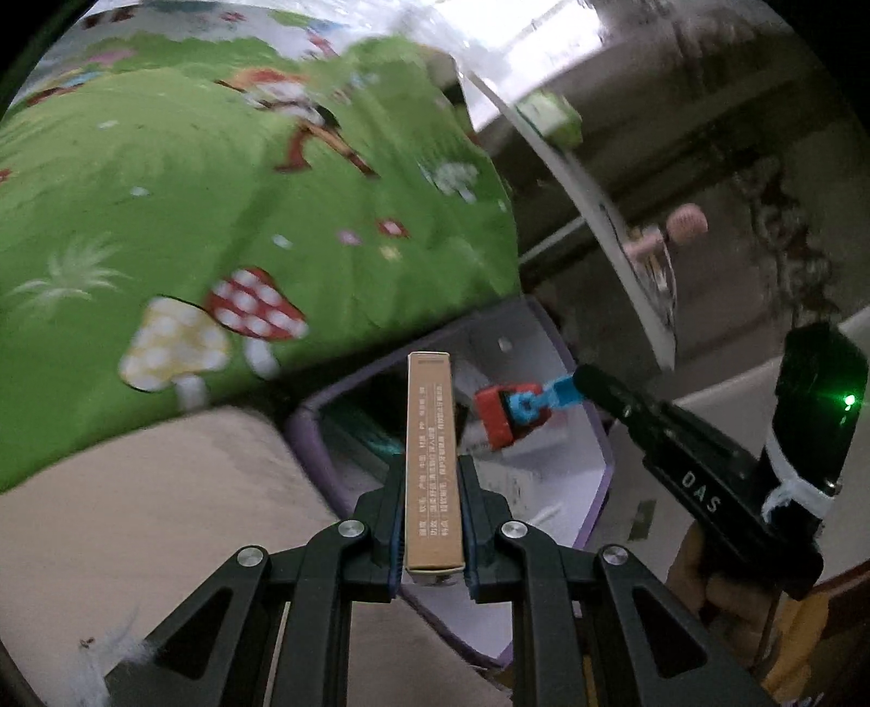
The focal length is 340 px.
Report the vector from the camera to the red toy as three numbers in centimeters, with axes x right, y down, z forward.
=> (4.1, 2.3, 17.9)
